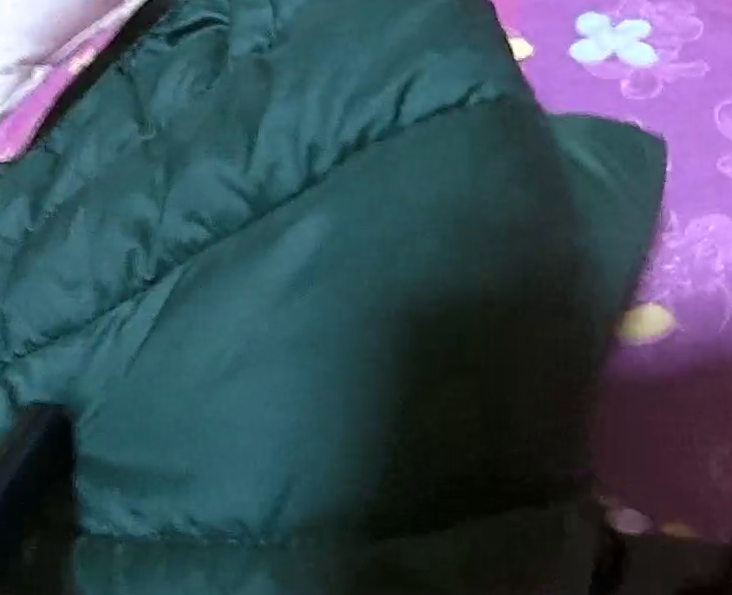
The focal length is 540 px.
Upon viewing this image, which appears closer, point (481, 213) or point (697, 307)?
point (481, 213)

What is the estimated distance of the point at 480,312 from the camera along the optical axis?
0.077 m

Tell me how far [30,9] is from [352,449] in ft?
2.162

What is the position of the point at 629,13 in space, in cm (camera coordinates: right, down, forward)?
(11.3, -11.0, 17.5)

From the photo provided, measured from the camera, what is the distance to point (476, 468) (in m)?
0.071

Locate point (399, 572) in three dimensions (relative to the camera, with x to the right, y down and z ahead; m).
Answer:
(0.006, 0.035, 0.061)

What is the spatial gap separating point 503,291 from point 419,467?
0.092 ft

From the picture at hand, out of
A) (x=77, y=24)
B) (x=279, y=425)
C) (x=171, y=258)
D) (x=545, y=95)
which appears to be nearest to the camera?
(x=279, y=425)

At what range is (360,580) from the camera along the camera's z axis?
0.062m

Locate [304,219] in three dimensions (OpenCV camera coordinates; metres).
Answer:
(-0.010, -0.013, 0.086)

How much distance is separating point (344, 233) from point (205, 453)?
0.041 metres

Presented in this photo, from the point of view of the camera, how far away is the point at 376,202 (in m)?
0.083

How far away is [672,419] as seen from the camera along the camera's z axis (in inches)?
4.21

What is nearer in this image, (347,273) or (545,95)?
(347,273)

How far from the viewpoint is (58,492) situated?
8.2 centimetres

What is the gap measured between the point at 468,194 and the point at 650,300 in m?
0.073

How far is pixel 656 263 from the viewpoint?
0.416 ft

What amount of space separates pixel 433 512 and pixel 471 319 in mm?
28

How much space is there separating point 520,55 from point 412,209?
14.4cm

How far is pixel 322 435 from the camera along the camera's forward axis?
0.073 m

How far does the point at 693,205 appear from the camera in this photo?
129 millimetres

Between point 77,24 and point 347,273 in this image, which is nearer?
point 347,273

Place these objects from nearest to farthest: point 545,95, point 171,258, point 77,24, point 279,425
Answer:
point 279,425
point 171,258
point 545,95
point 77,24
